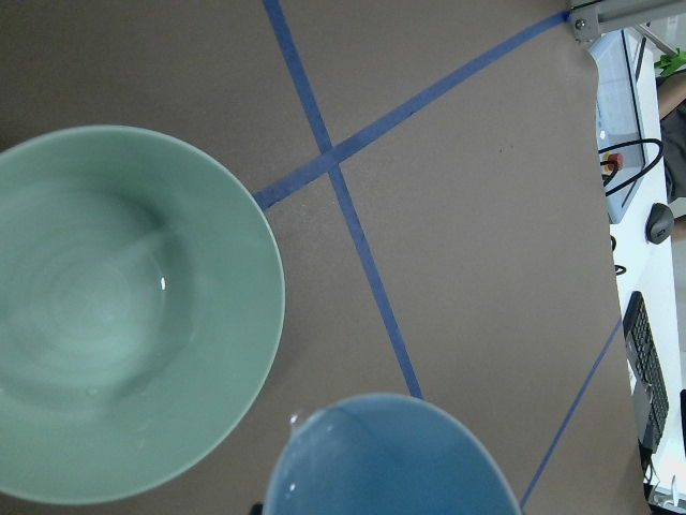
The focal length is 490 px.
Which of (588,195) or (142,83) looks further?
(588,195)

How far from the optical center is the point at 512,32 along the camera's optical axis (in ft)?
1.37

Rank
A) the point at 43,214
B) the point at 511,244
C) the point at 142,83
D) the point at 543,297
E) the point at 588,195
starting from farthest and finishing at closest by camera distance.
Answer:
the point at 588,195 > the point at 543,297 > the point at 511,244 > the point at 142,83 > the point at 43,214

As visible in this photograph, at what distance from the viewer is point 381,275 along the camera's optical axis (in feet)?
1.02

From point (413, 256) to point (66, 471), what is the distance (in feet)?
0.76

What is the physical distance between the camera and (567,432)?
54.3 centimetres

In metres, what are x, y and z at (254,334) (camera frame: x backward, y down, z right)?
(-0.202, 0.032, -0.036)

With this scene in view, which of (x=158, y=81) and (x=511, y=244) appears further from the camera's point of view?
(x=511, y=244)

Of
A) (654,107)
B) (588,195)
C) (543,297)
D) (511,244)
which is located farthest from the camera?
(654,107)

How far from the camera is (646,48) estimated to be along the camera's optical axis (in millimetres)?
1023

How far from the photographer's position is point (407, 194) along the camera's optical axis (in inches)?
12.90

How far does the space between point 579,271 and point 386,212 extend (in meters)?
0.33

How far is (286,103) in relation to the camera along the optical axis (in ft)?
0.84

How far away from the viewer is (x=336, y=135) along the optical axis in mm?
280

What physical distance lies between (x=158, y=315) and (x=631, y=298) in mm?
1070

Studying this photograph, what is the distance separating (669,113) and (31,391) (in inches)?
70.15

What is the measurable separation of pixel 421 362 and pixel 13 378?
0.25 m

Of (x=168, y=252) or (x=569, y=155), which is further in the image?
(x=569, y=155)

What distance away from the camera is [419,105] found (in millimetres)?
332

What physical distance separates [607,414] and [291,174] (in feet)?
1.91

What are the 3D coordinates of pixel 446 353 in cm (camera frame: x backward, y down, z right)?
(-36.8, 7.3, 7.7)

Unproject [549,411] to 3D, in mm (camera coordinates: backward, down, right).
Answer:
(-505, 159, 211)

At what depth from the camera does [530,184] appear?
0.45 m
